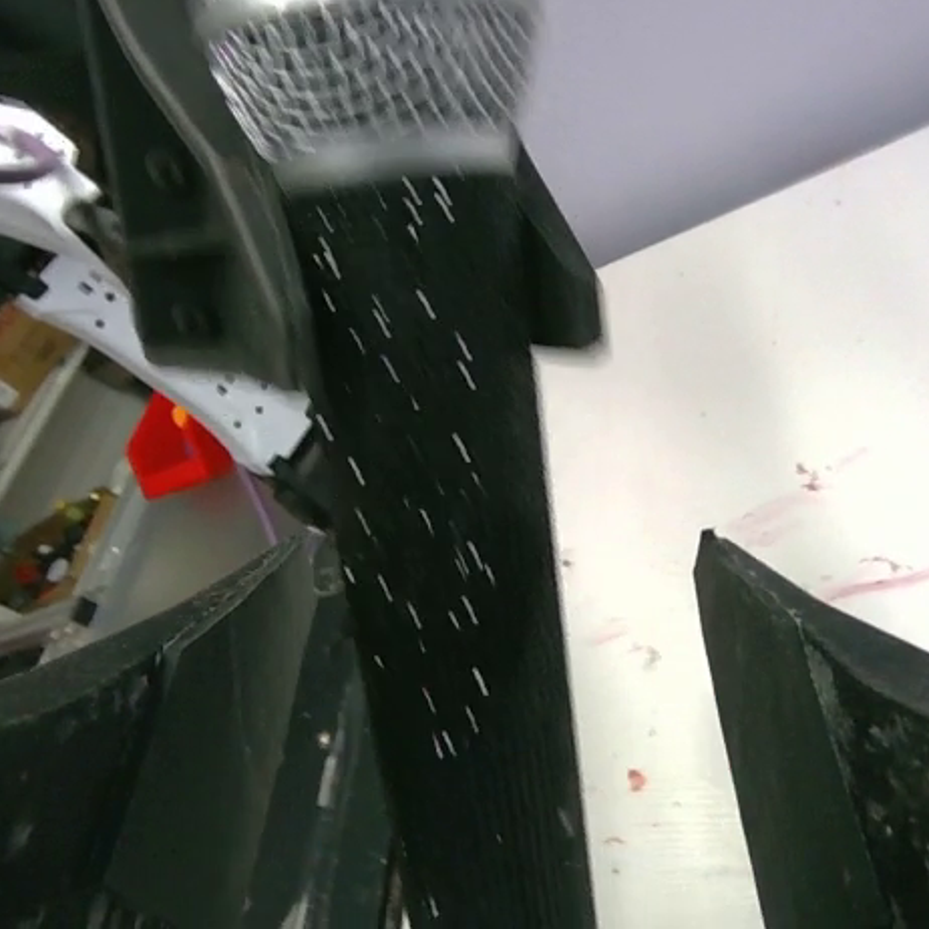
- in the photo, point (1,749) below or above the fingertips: below
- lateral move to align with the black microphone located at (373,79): left 1.7 cm
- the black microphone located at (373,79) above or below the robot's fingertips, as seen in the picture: above
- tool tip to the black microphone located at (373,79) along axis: 3.3 cm
